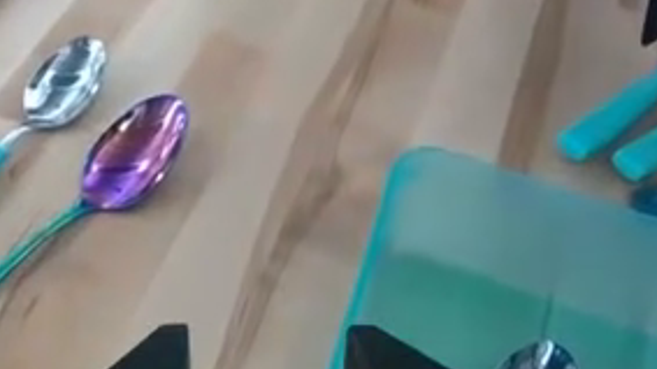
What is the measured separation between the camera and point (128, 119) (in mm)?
369

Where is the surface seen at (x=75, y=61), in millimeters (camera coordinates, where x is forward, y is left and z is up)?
(394, 137, 67)

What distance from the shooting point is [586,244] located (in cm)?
37.9

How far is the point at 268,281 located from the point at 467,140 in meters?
0.143

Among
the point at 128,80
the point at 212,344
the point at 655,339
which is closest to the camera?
the point at 212,344

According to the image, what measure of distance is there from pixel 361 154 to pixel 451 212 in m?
0.056

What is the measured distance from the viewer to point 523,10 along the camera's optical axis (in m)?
0.496

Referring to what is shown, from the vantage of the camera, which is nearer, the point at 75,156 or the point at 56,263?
the point at 56,263

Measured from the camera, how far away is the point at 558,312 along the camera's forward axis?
0.371m

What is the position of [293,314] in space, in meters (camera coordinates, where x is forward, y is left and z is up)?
(0.346, 0.017, -0.060)

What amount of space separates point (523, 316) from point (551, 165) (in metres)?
0.095

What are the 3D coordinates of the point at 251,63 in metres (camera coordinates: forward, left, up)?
(0.436, 0.045, 0.069)

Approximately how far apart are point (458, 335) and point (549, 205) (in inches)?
3.35

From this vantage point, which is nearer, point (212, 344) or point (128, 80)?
point (212, 344)

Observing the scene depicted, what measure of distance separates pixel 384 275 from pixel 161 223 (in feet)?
0.363

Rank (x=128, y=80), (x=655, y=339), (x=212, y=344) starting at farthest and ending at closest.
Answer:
(x=128, y=80), (x=655, y=339), (x=212, y=344)

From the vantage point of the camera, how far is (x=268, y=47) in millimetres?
445

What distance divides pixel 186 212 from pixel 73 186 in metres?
0.060

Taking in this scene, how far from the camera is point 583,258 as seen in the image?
1.250 ft

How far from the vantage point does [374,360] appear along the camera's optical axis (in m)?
0.093

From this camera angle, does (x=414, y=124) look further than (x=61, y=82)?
Yes

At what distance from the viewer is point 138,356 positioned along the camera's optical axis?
0.296 ft

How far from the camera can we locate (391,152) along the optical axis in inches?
16.25
